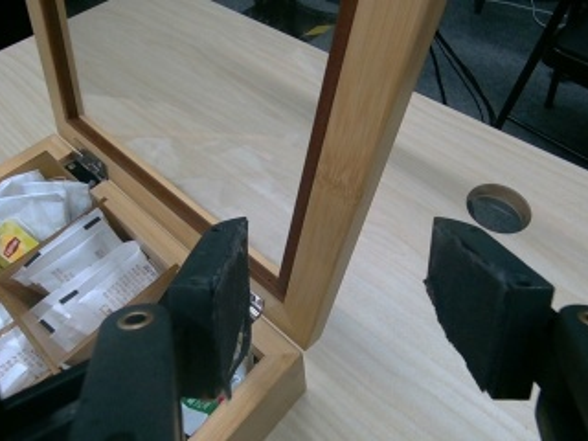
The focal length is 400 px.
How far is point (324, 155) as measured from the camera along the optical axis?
12.8 cm

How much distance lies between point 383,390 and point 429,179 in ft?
0.582

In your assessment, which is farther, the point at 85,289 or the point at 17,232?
the point at 17,232

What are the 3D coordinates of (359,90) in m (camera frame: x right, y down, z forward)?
(0.018, -0.036, 0.110)

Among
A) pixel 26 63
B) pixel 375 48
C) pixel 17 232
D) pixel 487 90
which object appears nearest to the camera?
pixel 375 48

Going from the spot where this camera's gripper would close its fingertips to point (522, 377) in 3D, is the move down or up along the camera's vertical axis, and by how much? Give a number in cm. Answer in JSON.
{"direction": "down", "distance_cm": 2.3}

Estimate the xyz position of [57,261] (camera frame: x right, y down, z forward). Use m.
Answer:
(-0.133, 0.023, 0.228)

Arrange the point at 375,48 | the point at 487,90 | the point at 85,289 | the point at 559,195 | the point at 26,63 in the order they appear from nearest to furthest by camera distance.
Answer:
the point at 375,48, the point at 85,289, the point at 559,195, the point at 26,63, the point at 487,90

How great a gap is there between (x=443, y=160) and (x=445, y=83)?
118.4cm

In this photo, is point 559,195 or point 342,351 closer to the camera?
point 342,351

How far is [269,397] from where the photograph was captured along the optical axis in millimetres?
180

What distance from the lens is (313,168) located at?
0.438 ft

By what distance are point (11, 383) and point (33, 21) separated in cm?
19.3

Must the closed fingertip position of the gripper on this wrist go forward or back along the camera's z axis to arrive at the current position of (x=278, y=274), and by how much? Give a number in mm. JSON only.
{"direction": "forward", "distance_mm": 73}

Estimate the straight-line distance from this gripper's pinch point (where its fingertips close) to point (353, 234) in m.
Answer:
0.032

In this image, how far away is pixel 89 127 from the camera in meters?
0.254

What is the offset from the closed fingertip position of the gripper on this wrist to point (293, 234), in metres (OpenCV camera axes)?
(-0.012, -0.001, 0.043)

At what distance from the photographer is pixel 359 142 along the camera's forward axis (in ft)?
0.384

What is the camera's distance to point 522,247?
0.292 metres

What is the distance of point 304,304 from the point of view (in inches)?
6.67

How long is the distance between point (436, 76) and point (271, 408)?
144.1 centimetres

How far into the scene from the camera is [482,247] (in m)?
0.081

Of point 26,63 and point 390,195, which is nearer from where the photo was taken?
point 390,195

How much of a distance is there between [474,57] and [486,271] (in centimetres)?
163.5

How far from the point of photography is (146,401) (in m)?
0.050

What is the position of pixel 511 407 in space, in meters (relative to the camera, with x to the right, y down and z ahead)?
(0.129, 0.110, 0.230)

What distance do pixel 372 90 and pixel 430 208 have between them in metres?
0.229
